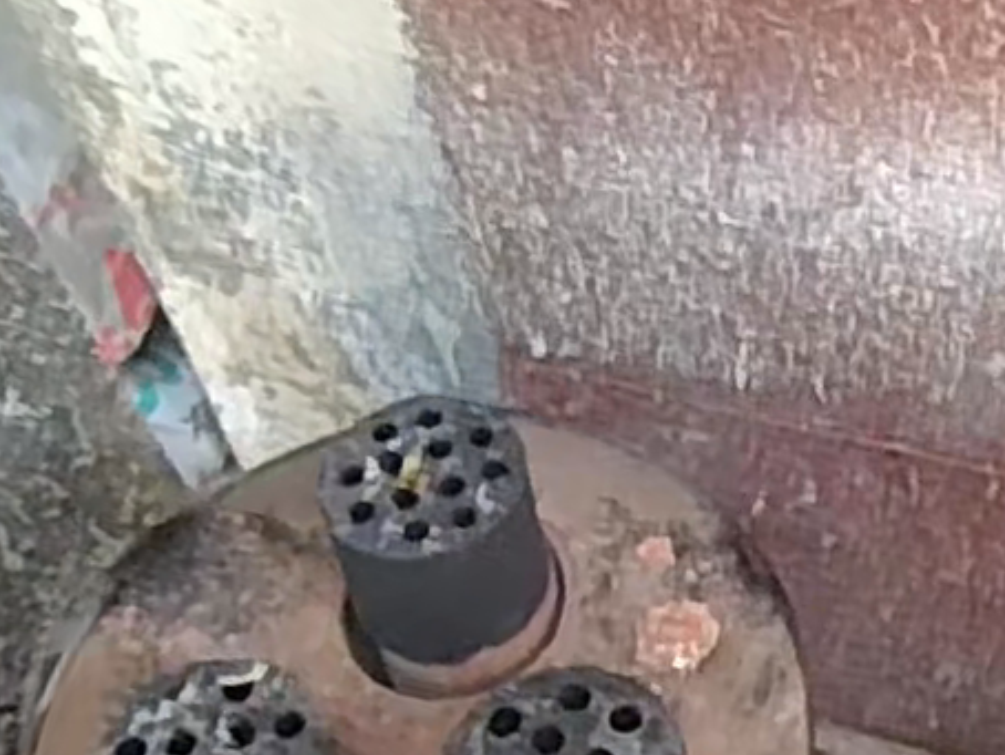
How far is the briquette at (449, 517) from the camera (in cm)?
75.8
